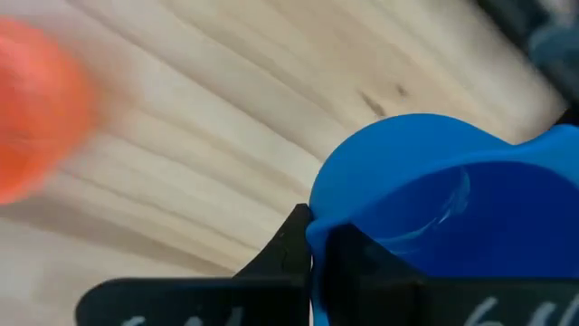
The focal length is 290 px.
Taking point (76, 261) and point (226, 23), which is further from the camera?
point (76, 261)

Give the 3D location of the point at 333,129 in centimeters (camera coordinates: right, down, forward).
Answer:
(3.3, -2.4, 20.6)

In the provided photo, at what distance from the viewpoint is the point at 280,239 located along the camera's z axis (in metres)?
0.076

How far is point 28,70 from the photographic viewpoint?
6.46 inches

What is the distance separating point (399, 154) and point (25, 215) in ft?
0.777

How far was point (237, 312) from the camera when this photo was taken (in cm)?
3.7

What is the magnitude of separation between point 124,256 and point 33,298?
0.076 meters

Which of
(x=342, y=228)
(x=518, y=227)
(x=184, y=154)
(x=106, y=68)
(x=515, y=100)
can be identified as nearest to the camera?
(x=342, y=228)

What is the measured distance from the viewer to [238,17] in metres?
0.171

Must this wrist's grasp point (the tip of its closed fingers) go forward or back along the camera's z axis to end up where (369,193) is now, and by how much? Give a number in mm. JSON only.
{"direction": "back", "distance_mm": 25}

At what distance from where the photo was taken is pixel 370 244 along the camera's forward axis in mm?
74

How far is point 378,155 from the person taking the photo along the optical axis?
0.097m

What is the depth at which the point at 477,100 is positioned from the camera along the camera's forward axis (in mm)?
215

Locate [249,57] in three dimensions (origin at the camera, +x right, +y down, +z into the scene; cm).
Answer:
(-2.3, -6.5, 18.0)

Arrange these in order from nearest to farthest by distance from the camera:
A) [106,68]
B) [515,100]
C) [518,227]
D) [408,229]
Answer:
[518,227]
[408,229]
[106,68]
[515,100]

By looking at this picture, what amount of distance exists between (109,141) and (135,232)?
0.226 ft

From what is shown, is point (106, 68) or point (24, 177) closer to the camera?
point (24, 177)

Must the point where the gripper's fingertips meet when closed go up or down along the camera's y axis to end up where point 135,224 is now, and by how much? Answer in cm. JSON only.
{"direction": "down", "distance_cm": 2.5}

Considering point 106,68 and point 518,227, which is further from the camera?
point 106,68

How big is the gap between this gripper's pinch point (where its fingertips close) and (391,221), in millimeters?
48

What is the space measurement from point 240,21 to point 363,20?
7.6 centimetres

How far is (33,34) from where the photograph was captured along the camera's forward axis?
15.9 cm

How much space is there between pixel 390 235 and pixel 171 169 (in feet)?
0.471

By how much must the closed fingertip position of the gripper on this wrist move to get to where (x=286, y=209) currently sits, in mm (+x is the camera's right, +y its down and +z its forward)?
(-11, 16, 116)

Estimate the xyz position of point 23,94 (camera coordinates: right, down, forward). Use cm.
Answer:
(-15.1, -4.0, 16.9)

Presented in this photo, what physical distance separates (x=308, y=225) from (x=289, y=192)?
5.24 inches

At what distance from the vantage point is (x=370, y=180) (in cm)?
8.9
